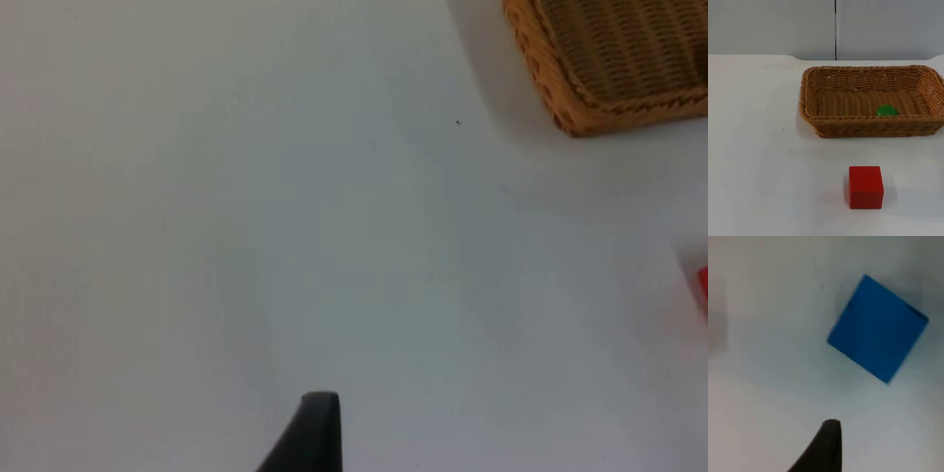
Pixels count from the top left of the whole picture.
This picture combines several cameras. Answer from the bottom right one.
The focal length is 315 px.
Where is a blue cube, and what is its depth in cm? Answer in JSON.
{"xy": [877, 329], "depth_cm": 21.1}
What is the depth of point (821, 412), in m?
0.266
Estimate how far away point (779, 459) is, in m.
0.274
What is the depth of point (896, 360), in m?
0.213
